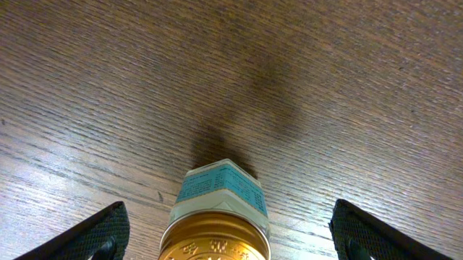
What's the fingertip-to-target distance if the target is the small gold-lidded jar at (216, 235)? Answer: 2.2 centimetres
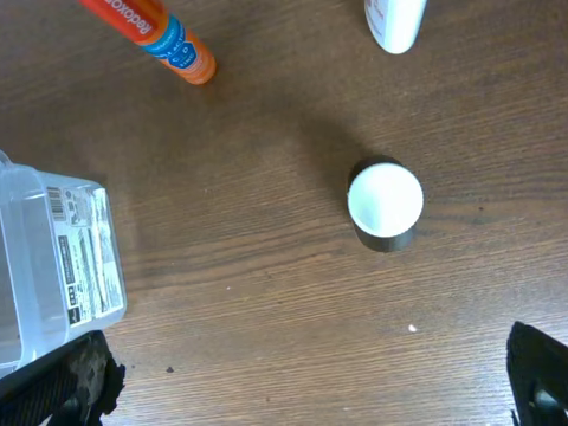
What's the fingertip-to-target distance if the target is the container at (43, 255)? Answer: 19.1 centimetres
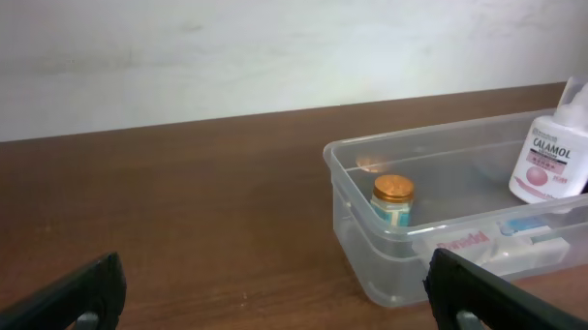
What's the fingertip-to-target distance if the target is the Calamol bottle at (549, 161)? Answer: 37.3 centimetres
